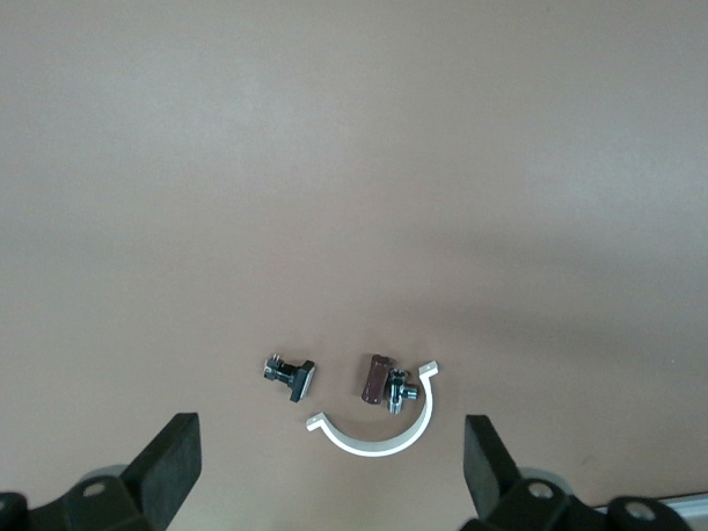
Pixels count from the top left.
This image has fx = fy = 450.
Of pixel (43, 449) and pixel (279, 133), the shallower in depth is pixel (279, 133).
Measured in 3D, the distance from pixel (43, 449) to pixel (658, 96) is 95.9 cm.
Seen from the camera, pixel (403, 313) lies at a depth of 60.0 cm.
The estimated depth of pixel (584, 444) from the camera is 63.1 cm.
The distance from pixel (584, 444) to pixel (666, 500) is 15.2 cm.
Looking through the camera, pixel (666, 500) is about 63.9 cm away.
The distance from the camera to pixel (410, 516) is 66.2 cm.
